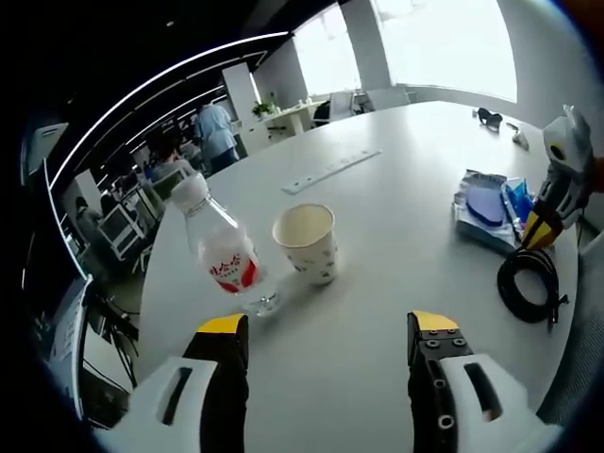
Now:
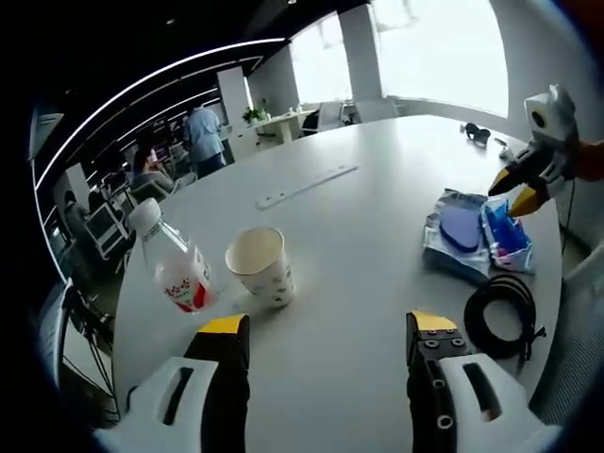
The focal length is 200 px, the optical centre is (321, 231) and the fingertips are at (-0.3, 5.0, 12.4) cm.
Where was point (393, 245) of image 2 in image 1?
[425, 221]
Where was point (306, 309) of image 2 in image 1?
[351, 283]
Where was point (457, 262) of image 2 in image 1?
[486, 233]
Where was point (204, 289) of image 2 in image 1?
[254, 266]
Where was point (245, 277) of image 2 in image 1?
[297, 251]
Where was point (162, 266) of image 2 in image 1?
[204, 247]
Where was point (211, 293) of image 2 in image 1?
[260, 270]
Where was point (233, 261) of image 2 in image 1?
[282, 236]
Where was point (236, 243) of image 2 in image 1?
[282, 219]
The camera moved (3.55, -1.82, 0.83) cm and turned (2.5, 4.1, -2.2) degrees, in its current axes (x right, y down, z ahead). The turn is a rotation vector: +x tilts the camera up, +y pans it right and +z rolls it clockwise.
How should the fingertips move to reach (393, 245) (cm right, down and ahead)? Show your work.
Same point in image 1: (425, 221)
Lens distortion: too large to triangulate
Depth ~ 28.3 cm
Right of the camera ~ 10.6 cm
Down from the camera ~ 2.1 cm
From the fingertips = (right, down, depth) - fingertips = (10.6, 2.1, 28.3) - (-0.3, 5.0, 12.4) = (10.9, -2.9, 15.9) cm
Between the fingers? no
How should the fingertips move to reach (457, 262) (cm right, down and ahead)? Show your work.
Same point in image 1: (486, 233)
Lens distortion: too large to triangulate
Depth ~ 20.9 cm
Right of the camera ~ 17.2 cm
Down from the camera ~ 3.8 cm
From the fingertips = (right, down, depth) - fingertips = (17.2, 3.8, 20.9) - (-0.3, 5.0, 12.4) = (17.5, -1.2, 8.5) cm
Between the fingers? no
